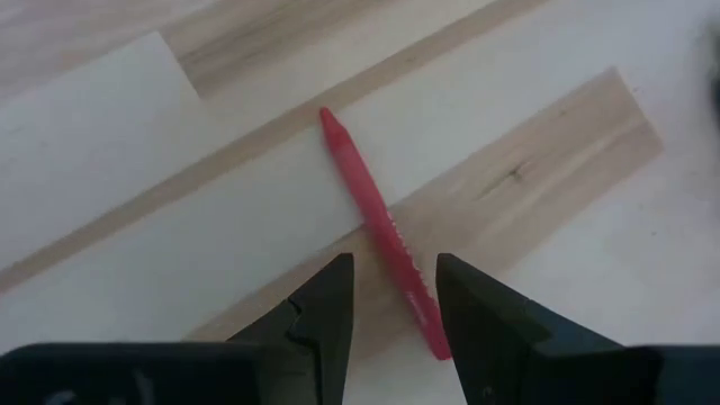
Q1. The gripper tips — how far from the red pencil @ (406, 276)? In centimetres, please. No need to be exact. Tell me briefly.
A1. About 1cm.

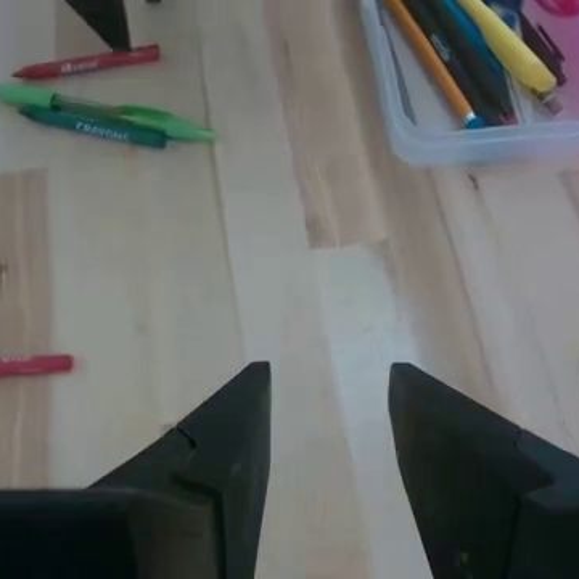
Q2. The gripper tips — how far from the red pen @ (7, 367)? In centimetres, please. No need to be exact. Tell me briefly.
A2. About 21cm.

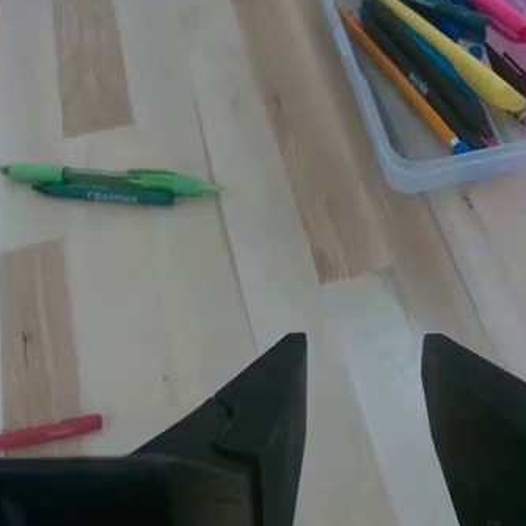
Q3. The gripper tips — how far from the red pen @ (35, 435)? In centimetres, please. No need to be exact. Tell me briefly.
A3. About 22cm.

